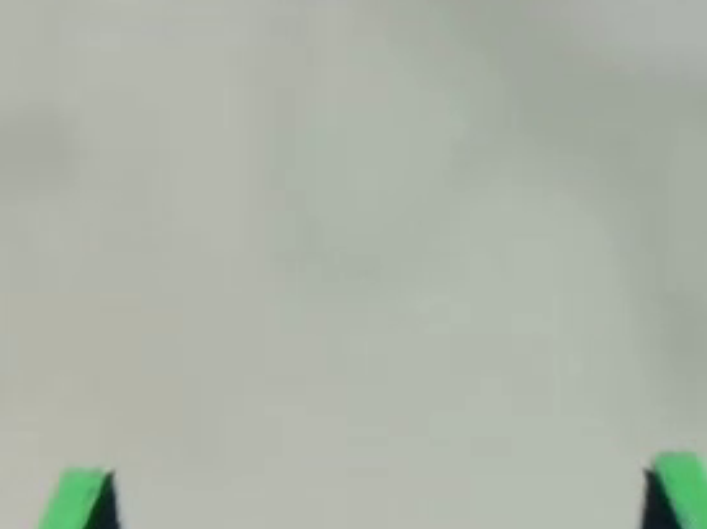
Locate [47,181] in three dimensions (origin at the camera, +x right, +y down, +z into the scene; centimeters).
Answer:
(-12.7, -3.4, 37.2)

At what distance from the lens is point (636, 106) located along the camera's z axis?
0.480 meters

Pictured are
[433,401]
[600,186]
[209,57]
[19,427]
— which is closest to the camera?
[19,427]

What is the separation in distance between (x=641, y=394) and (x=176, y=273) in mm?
249

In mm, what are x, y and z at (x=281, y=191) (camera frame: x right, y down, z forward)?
(-32, -32, 407)

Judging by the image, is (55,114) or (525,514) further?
(525,514)

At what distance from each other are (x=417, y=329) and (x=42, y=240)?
0.567 ft

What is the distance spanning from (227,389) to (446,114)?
6.47 inches

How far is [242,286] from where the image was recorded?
1.311ft

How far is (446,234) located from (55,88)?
0.621ft

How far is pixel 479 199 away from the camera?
442 mm

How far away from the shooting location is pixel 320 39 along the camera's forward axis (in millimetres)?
417

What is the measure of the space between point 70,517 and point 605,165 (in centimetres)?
39.6

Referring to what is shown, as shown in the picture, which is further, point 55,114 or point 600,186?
point 600,186

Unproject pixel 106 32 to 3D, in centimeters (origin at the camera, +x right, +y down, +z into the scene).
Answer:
(-10.6, -9.9, 38.2)

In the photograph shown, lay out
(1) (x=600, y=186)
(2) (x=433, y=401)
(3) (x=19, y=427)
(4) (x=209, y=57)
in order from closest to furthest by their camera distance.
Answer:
1. (3) (x=19, y=427)
2. (4) (x=209, y=57)
3. (2) (x=433, y=401)
4. (1) (x=600, y=186)

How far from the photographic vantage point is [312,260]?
411 millimetres

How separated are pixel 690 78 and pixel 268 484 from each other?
0.318 metres

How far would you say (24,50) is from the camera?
369 mm

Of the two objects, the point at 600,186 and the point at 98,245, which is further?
the point at 600,186

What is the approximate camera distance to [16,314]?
0.364 m

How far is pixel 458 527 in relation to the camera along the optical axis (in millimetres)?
432

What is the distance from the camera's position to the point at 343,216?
1.370 ft
